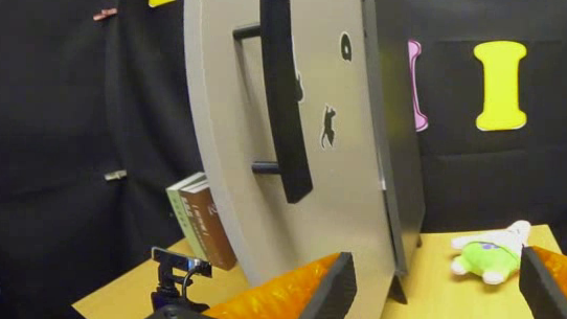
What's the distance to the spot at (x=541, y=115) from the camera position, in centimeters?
74.8 cm

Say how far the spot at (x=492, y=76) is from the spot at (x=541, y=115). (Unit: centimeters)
20.7 cm

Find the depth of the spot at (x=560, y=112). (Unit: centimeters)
71.8 cm

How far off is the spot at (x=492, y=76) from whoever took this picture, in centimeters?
77.6 cm

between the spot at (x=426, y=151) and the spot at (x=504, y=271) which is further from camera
The spot at (x=426, y=151)

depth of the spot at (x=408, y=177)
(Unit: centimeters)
60.0 cm

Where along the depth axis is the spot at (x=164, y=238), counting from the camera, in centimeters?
147.0 cm

